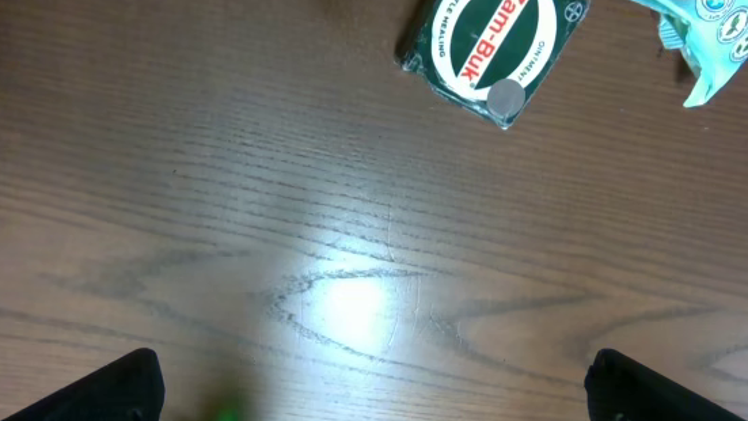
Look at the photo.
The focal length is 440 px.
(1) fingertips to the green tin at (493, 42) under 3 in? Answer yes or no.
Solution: No
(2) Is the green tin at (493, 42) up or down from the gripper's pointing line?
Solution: Up
